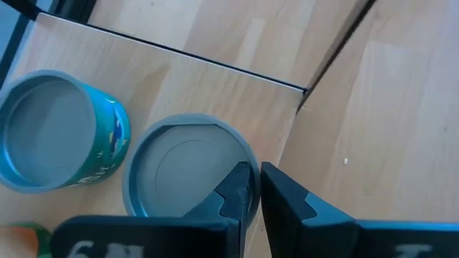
The displacement from the fingertips to the blue-rimmed can @ (66,130) in the end-effector frame is 10 centimetres to the left, 1 centimetre up and 2 centimetres forward.
